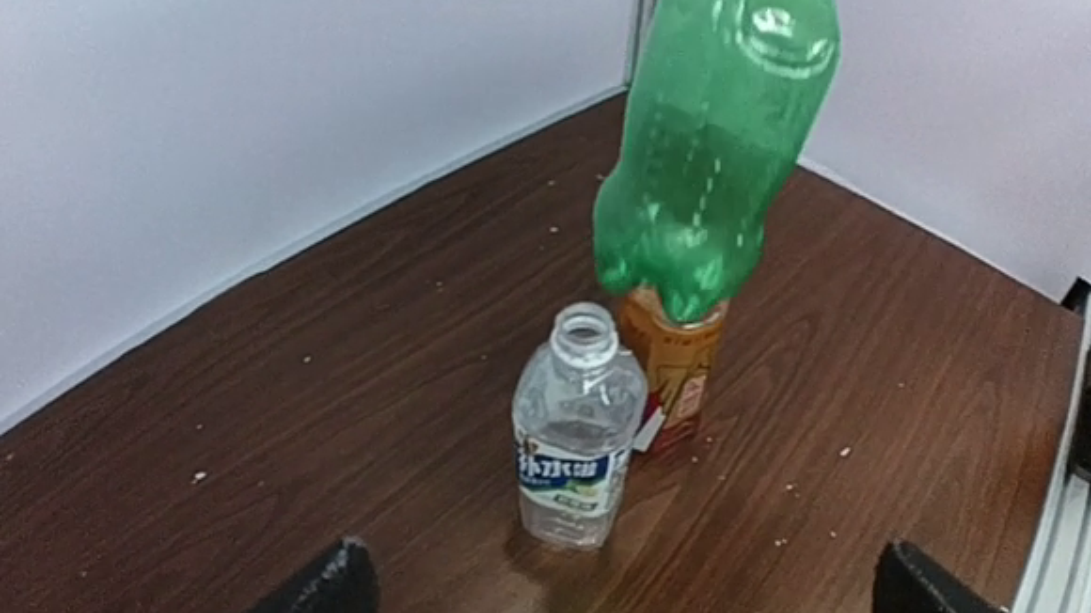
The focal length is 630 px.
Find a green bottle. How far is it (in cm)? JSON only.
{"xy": [742, 49], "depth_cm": 17.0}
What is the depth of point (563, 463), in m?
0.315
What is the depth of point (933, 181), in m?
0.737
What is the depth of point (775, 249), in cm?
66.0
